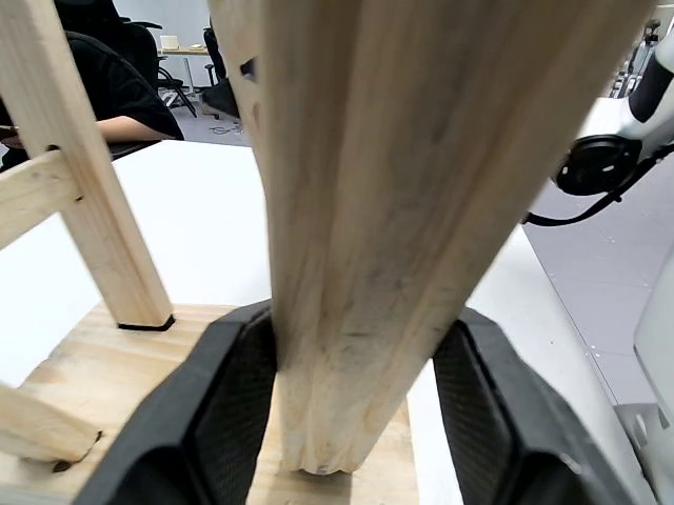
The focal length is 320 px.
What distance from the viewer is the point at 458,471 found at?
0.070 meters

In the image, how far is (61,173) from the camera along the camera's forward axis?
0.560ft

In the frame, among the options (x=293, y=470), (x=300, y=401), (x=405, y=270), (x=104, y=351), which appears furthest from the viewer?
(x=104, y=351)

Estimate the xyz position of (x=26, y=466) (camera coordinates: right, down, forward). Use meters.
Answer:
(-0.172, 0.103, 0.167)

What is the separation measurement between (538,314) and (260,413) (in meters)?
0.293

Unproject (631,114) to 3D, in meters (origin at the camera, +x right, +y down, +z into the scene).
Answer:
(0.242, -0.138, 0.268)

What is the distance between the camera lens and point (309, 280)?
65mm

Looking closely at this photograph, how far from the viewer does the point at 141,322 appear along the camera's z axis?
24.4cm

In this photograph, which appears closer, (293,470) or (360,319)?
(360,319)

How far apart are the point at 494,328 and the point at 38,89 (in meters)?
0.225

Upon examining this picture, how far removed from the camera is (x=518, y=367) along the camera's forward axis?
0.061 meters

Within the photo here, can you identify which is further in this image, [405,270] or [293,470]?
[293,470]

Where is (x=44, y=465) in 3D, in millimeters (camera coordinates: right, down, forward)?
(-163, 102, 168)

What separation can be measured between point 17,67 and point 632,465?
398 mm

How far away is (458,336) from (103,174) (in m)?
0.210

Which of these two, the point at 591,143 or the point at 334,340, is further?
the point at 591,143

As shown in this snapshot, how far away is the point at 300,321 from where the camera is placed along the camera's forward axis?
0.073 meters

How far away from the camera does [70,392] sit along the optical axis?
0.673 ft

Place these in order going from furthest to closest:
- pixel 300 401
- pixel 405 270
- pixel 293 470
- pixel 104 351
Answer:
pixel 104 351
pixel 293 470
pixel 300 401
pixel 405 270

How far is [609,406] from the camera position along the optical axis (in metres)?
0.225

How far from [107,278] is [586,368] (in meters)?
0.358

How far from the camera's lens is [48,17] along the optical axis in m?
0.141

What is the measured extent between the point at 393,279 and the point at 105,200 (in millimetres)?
200
